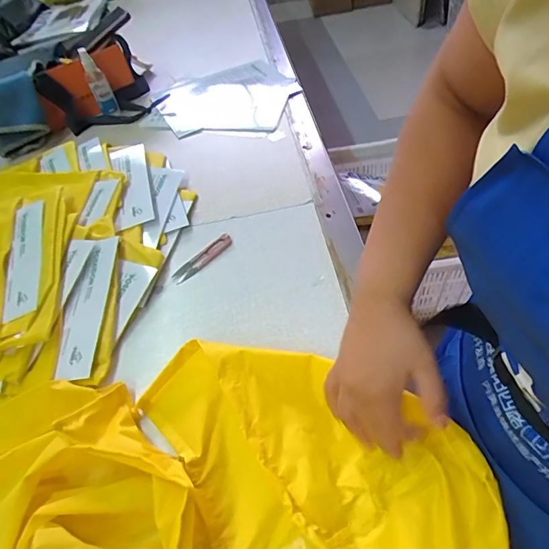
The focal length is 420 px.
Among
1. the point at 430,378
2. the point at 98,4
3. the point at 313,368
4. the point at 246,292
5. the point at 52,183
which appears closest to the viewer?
the point at 430,378

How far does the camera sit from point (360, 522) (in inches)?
14.70

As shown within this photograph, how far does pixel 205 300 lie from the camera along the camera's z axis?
1.844 feet

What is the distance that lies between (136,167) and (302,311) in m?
0.41

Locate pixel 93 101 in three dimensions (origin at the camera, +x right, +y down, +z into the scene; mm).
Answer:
(-370, -353, 854)

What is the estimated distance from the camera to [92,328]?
527 mm

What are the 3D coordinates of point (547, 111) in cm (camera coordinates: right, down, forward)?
(12.6, -7.5, 19.2)

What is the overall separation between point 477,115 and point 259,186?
41.5cm

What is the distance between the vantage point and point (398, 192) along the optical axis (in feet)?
1.25

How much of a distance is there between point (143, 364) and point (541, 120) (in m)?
0.46

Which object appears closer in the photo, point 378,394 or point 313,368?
point 378,394

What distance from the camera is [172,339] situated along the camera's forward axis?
0.53m

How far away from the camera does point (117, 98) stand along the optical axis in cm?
88.9

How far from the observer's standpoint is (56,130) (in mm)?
843

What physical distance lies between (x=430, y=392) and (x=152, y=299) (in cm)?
38.4

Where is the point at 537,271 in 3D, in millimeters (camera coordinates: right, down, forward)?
(121, -1, 192)

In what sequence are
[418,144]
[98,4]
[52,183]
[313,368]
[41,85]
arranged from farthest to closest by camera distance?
1. [98,4]
2. [41,85]
3. [52,183]
4. [313,368]
5. [418,144]

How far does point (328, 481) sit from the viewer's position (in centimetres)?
39.2

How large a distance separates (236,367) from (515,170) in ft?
1.06

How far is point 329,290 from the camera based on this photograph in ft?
1.79

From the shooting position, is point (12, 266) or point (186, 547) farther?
point (12, 266)

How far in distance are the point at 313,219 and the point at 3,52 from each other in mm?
945
